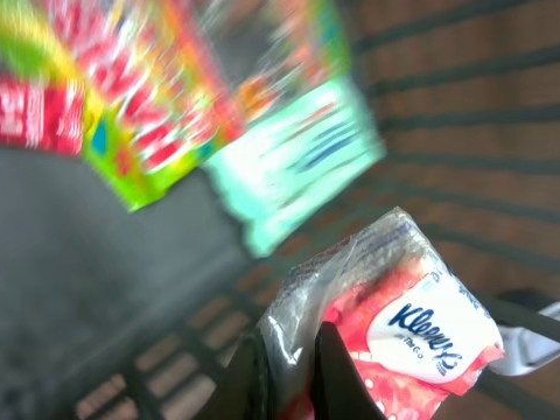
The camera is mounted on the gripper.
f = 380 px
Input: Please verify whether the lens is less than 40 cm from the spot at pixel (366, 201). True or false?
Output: True
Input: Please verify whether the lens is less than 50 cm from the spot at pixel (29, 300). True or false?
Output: True
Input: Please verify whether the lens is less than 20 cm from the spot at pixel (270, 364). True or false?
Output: True
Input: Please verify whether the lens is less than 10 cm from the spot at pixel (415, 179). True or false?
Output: False
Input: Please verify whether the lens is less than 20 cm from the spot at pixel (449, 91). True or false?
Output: False
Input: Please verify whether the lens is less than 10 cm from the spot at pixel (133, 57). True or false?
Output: False
